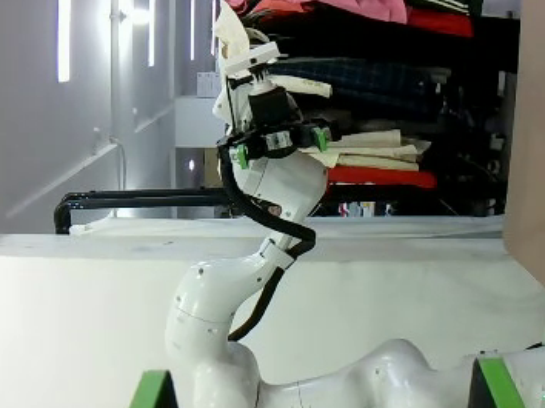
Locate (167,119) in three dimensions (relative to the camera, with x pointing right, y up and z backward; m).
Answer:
(-1.084, 0.864, -5.613)

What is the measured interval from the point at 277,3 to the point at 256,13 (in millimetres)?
101

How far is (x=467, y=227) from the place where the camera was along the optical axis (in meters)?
2.400

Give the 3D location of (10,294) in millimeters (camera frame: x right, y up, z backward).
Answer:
(-1025, -346, -1994)

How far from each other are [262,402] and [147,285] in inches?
44.99

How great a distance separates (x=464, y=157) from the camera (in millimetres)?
2906

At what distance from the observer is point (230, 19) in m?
1.882

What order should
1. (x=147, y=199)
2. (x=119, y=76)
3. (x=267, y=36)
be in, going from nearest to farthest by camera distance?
1. (x=267, y=36)
2. (x=147, y=199)
3. (x=119, y=76)

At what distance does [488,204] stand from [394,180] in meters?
0.878

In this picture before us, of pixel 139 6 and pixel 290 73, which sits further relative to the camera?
pixel 139 6

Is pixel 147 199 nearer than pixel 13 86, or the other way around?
pixel 147 199

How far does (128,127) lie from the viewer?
14.507 ft

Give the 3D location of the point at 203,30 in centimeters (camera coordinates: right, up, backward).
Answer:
(-83.0, 205.8, -639.1)

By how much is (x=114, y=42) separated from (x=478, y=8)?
9.783ft

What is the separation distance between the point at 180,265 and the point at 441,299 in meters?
0.975

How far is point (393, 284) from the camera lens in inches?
78.84

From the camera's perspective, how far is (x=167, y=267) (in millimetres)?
1965

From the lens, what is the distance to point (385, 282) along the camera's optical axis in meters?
2.002

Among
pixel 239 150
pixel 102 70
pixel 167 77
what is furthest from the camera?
pixel 167 77

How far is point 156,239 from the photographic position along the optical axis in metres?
2.181

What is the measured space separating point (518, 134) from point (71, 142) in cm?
288.7

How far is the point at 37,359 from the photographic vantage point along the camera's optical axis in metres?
2.049
